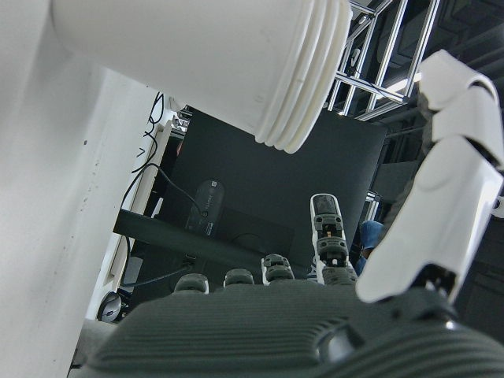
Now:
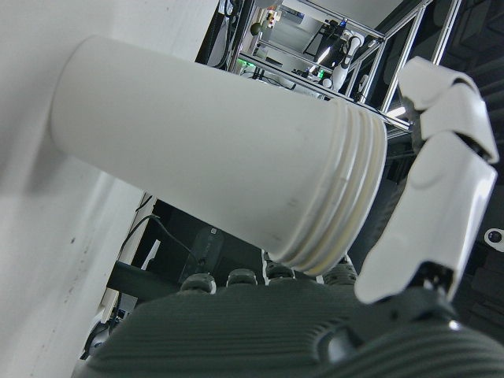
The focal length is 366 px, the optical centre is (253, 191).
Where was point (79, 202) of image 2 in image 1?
[89, 101]
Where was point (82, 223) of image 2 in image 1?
[92, 127]
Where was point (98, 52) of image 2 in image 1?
out of view
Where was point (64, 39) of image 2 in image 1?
out of view
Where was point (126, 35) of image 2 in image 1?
out of view
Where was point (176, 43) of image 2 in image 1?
out of view
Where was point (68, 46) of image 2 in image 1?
out of view
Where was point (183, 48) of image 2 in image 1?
out of view
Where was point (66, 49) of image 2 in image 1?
out of view
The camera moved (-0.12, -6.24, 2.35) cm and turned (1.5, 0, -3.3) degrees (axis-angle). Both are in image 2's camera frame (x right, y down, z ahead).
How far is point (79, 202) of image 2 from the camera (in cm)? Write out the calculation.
Match in image 1: (89, 101)
Lens distortion: small
With the camera's turn undone = (89, 101) rotated by (-1.5, 0, 3.3) degrees = (95, 102)
Parallax in y = 102 - 202 = -100 px
Pixels from centre = 102 - 191 = -89 px
Depth = (focal length × move down - pixels from centre × move ahead) / parallax = (366 × (-6.24) - (-89) × 2.35) / (-100) = (-2283.84 - (-209.15)) / (-100) = -2074.69 / (-100) = 20.7 cm
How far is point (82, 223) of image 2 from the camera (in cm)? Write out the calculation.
Match in image 1: (92, 127)
Lens distortion: small
With the camera's turn undone = (92, 127) rotated by (-1.5, 0, 3.3) degrees = (96, 128)
Parallax in y = 128 - 223 = -95 px
Pixels from centre = 128 - 191 = -63 px
Depth = (focal length × move down - pixels from centre × move ahead) / parallax = (366 × (-6.24) - (-63) × 2.35) / (-95) = (-2283.84 - (-148.05)) / (-95) = -2135.79 / (-95) = 22.5 cm
